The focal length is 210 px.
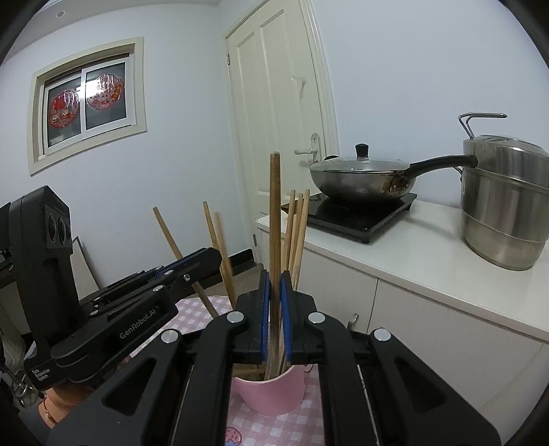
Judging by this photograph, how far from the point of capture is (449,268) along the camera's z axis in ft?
0.899

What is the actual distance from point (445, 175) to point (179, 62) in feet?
5.958

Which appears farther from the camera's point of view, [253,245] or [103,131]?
[253,245]

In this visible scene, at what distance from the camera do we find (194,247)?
5.316 ft

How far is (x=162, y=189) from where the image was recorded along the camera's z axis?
1.380 m

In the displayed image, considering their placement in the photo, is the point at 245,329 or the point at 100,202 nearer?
the point at 245,329

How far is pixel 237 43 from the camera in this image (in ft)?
3.723

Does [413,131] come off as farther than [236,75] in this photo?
No

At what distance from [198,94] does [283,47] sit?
2.588ft

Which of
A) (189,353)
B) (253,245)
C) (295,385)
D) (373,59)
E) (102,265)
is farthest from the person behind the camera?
(253,245)

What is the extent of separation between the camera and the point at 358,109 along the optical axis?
28.38 inches

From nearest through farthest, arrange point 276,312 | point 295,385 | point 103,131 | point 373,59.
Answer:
point 276,312 < point 295,385 < point 373,59 < point 103,131

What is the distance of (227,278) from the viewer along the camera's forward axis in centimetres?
21.0

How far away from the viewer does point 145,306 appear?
88 mm

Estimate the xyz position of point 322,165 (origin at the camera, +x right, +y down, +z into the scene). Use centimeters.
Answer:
(13.3, -15.8, 55.5)

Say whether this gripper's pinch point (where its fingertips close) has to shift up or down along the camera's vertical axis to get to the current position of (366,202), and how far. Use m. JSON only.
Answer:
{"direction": "up", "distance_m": 0.090}

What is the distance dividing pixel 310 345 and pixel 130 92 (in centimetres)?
181.5

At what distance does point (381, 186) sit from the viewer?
42.9 centimetres

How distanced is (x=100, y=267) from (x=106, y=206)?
468 millimetres

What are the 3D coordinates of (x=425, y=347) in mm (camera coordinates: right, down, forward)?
(275, 222, 259)

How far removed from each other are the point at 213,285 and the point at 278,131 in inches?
49.91

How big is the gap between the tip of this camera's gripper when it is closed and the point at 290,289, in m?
0.029

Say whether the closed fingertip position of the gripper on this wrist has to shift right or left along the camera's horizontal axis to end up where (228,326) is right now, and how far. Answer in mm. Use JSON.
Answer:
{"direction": "left", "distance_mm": 18}

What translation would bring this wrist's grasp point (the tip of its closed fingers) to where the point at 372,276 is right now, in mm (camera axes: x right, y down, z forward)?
(176, 57, 216)

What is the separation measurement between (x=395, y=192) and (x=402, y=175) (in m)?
0.047

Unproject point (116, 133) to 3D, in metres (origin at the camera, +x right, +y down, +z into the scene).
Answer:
(-1.098, -0.630, 1.088)

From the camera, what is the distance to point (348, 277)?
39.2 cm
